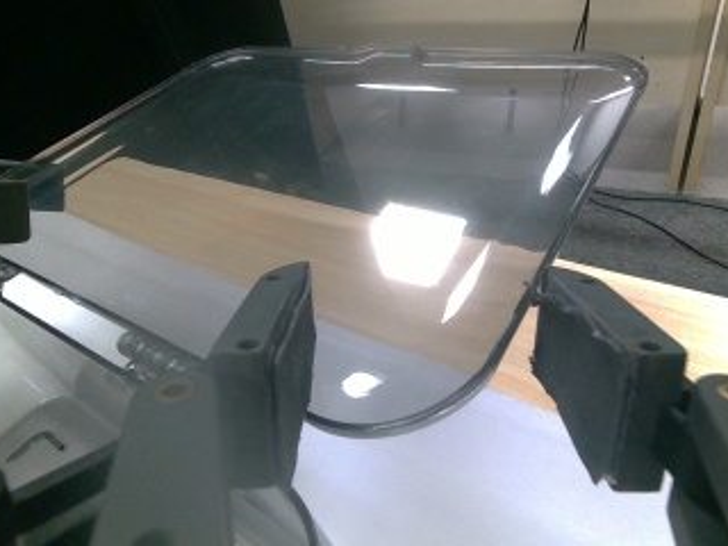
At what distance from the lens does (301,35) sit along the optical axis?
59.89 inches

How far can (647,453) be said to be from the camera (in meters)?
0.067

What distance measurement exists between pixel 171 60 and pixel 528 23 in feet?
2.986

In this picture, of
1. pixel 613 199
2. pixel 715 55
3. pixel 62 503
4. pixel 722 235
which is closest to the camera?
pixel 62 503

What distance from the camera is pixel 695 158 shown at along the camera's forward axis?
1.160 meters

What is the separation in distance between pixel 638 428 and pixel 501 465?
11.5 cm

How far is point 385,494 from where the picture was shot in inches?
6.90

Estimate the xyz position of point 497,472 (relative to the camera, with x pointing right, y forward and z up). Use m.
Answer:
(0.046, 0.170, -0.069)

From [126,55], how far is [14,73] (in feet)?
0.914

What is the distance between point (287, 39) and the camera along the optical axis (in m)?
1.141

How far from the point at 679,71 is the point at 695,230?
367mm

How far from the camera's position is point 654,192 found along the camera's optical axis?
1.271 m

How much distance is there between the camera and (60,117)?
1.171 metres

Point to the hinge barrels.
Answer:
(144,351)

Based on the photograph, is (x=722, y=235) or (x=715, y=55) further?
(x=722, y=235)

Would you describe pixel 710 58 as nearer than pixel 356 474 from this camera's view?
No

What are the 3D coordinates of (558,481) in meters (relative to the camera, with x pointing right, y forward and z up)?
(0.065, 0.163, -0.070)

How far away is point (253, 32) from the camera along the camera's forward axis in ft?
3.825
